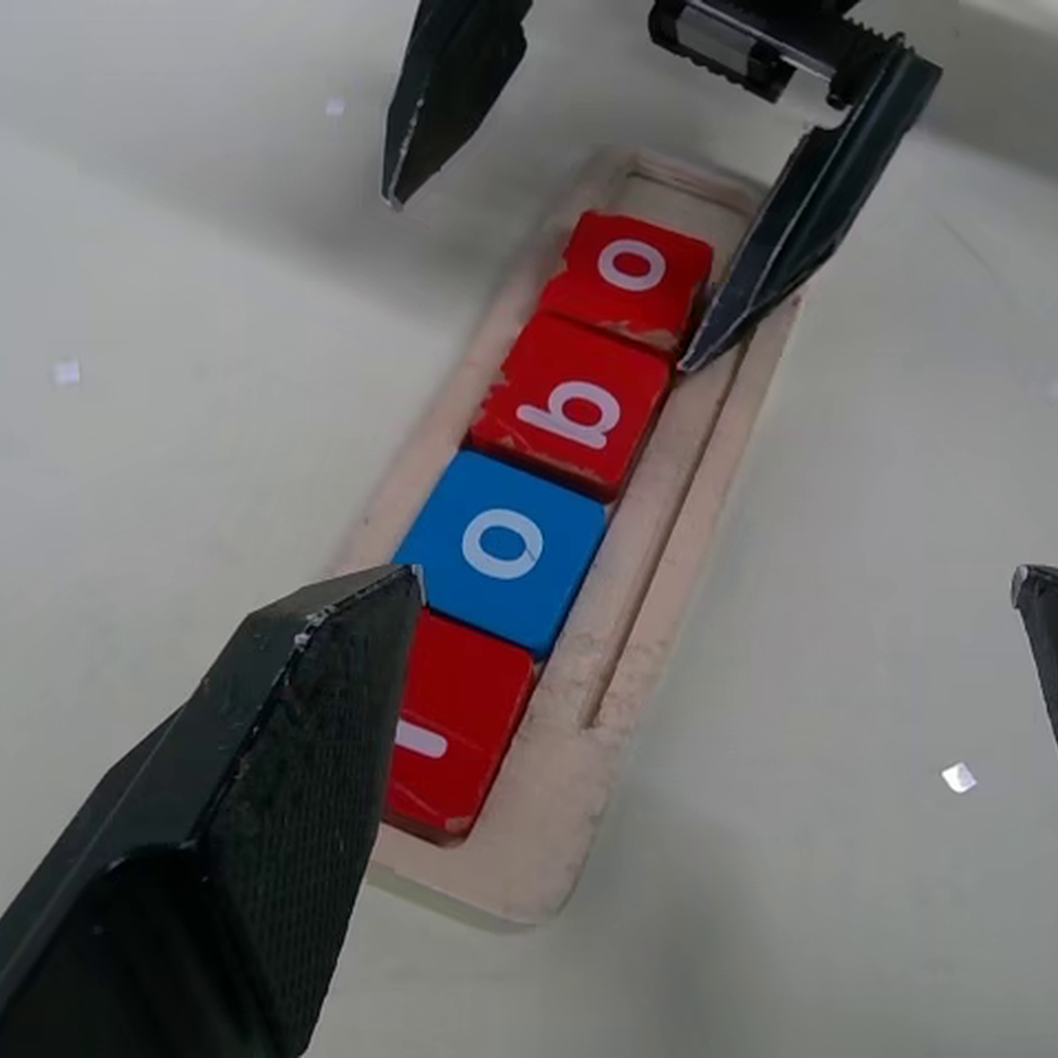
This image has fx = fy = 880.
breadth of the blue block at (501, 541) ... 3.1 cm.
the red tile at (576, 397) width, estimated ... 3.0 cm.
